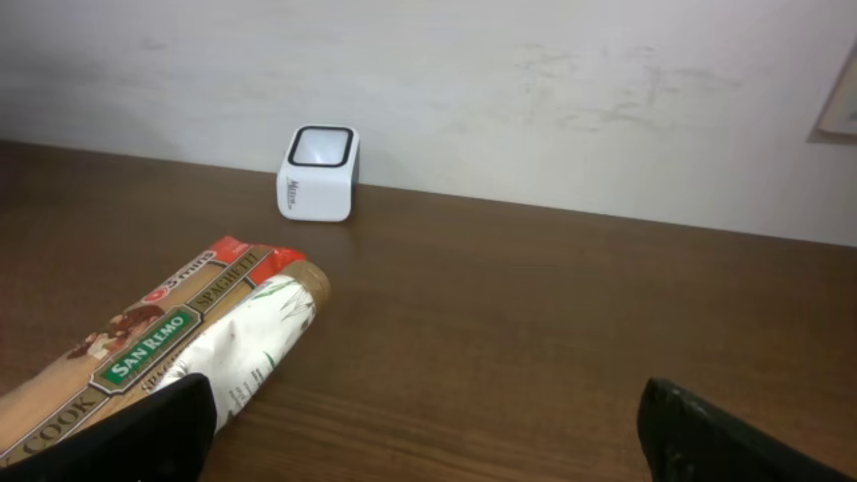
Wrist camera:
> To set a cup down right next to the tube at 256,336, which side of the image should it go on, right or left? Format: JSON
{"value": "left"}
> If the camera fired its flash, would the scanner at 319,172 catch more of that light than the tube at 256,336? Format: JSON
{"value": "no"}
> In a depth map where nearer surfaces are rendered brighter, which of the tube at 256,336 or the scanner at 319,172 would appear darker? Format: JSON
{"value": "the scanner"}
